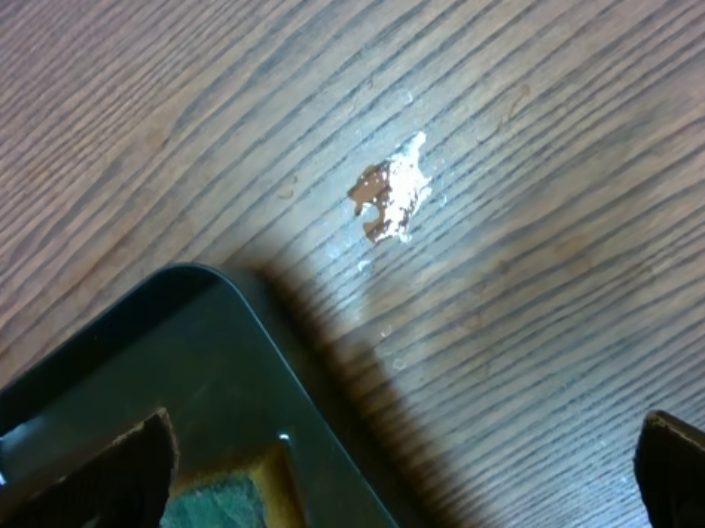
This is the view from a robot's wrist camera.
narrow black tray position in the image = (155, 380)
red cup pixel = not in the image
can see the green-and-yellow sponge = true
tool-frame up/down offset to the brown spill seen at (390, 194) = up: 12 mm
